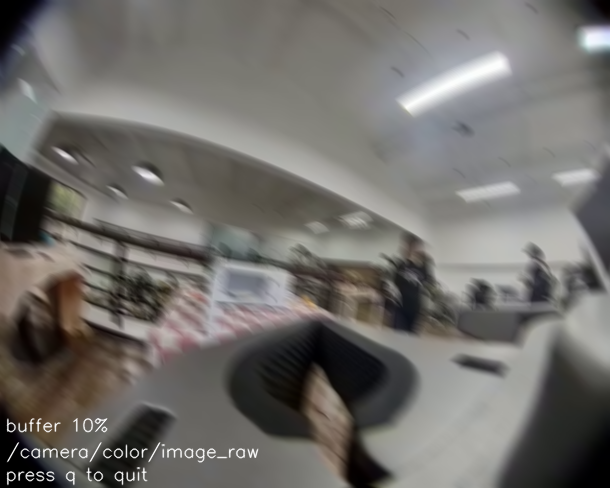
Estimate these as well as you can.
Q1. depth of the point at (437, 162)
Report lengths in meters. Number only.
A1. 2.4

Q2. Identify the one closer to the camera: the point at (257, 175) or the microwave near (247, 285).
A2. microwave near (247, 285)

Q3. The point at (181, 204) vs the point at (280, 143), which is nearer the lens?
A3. point at (280, 143)

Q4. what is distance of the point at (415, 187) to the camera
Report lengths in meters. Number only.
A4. 3.4

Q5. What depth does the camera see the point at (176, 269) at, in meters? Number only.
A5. 4.3

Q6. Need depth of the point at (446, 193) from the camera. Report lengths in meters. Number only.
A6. 3.2

